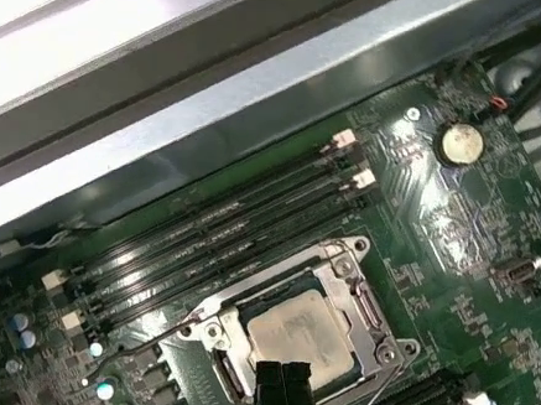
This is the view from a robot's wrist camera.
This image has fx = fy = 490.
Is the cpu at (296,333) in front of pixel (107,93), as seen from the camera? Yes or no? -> no
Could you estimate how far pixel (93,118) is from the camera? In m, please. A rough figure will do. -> 0.09m
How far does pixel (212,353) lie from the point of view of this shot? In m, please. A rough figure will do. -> 0.23m
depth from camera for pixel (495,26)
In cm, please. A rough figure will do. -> 23cm
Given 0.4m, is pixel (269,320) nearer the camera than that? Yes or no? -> yes
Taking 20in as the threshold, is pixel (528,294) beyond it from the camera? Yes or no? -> no
